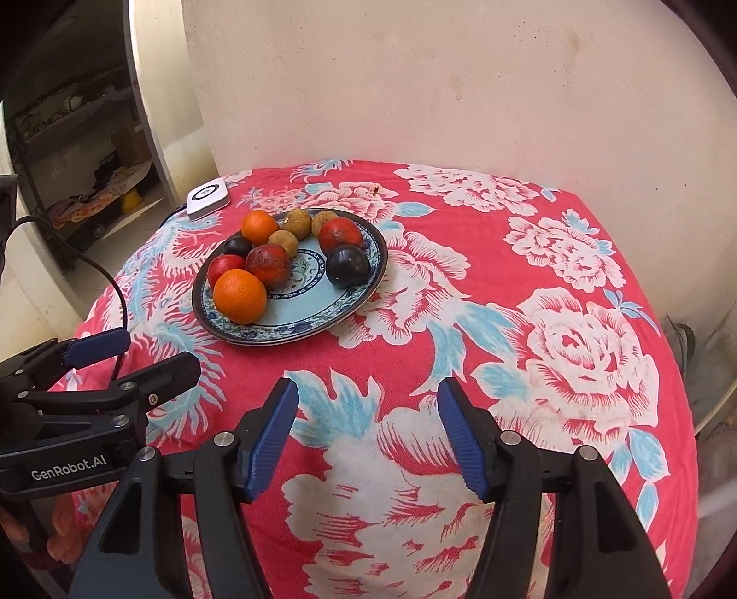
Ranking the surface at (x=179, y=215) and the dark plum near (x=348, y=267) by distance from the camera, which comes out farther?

The surface at (x=179, y=215).

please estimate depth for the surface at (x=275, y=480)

11.2cm.

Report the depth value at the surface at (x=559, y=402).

12.5cm.

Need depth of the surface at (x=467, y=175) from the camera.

31.4cm.

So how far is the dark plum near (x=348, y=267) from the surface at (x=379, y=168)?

22.0cm.

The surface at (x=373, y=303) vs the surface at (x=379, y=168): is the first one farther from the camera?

No.

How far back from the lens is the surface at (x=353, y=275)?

17.6cm.

